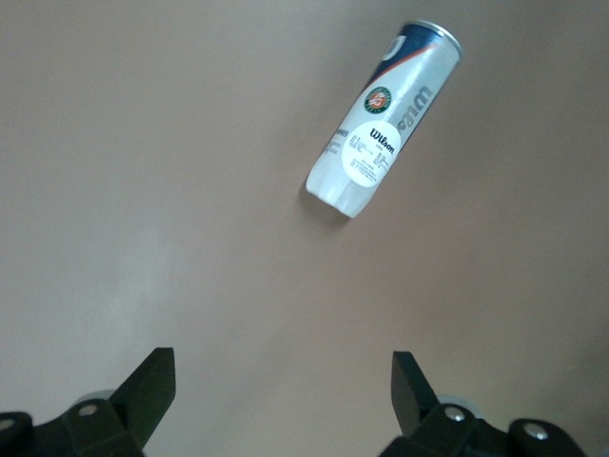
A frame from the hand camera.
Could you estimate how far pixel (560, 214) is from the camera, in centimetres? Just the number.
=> 52.2
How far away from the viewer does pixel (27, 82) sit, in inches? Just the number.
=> 15.3
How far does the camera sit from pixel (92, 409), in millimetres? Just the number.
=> 104
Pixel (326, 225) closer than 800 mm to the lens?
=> yes
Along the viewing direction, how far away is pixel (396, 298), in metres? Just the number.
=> 0.513
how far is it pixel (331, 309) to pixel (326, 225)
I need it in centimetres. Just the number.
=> 11.8
